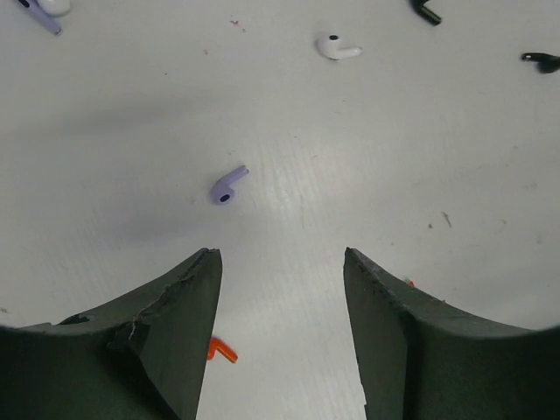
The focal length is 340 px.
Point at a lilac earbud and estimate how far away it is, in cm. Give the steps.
Pixel: (222, 194)
Opposite edges: (215, 204), (240, 166)
Size in pixels = √((240 - 215)² + (204 - 166)²) = 45 px
True size ≈ 3.1 cm
Distance from the camera = focal length × true size / size in pixels = 340 × 3.1 / 45 = 23.4 cm
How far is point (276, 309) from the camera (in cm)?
25.2
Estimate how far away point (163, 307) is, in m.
0.083
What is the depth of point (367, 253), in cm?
26.4
